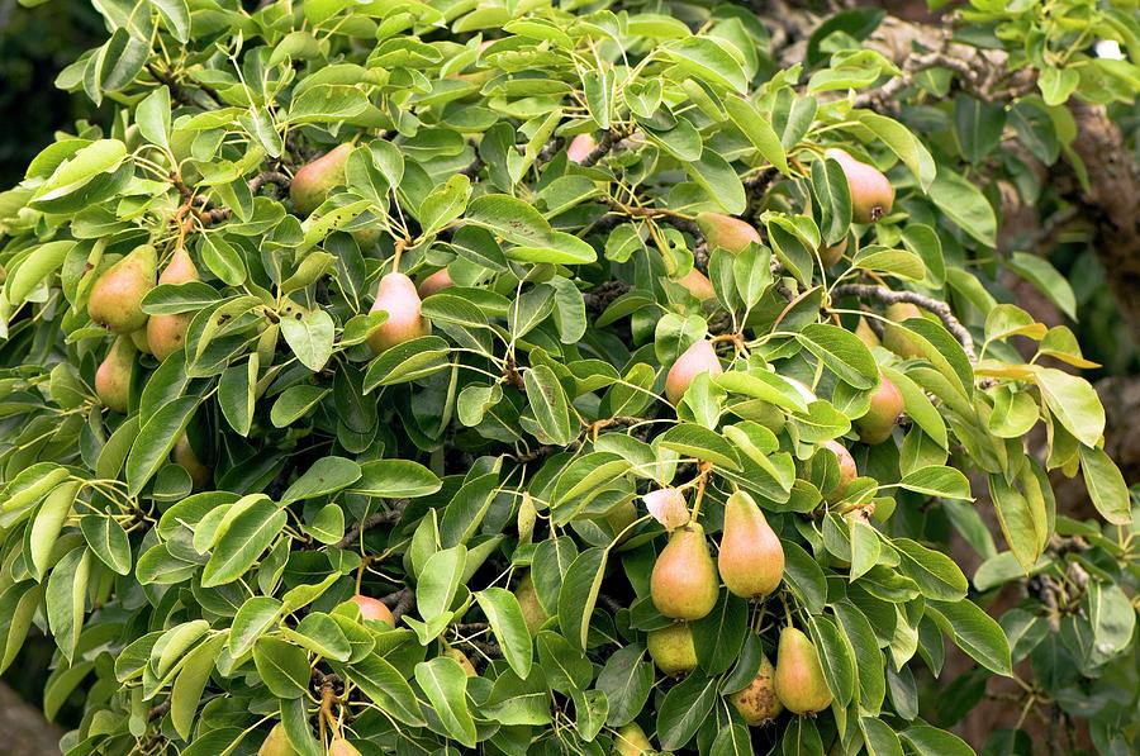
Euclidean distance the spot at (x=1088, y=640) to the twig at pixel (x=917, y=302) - 0.42 meters.
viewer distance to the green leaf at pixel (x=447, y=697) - 1.44 meters.
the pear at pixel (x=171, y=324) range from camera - 1.61 meters.
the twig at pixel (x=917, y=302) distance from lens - 1.75 meters.
